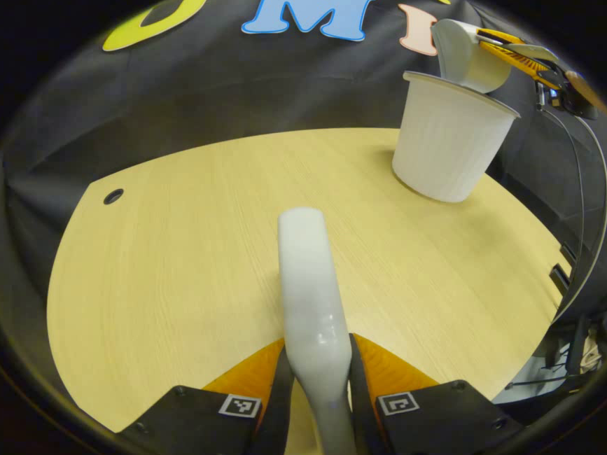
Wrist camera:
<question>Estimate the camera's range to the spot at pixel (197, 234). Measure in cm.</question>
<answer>33.3 cm.</answer>
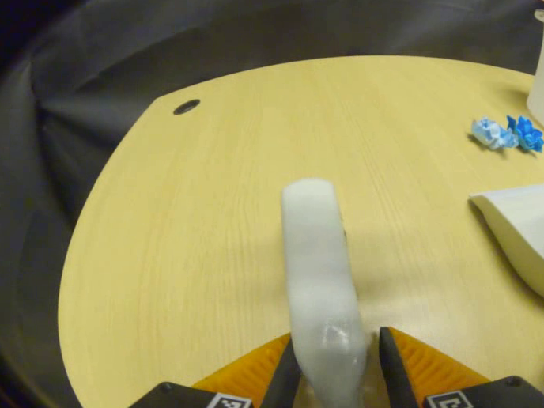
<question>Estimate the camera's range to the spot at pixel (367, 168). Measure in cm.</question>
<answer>23.3 cm.</answer>
